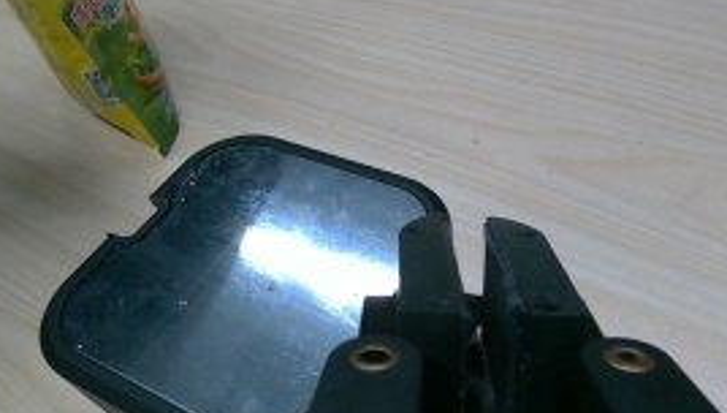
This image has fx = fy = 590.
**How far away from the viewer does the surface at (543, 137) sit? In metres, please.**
0.268 m.

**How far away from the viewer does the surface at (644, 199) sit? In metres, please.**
0.236 m.

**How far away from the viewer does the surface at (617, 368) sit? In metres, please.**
0.065 m.

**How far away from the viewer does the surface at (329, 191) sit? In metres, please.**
0.135 m.

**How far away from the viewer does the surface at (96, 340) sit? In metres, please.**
0.123 m.

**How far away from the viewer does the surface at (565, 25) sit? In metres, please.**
0.324 m.

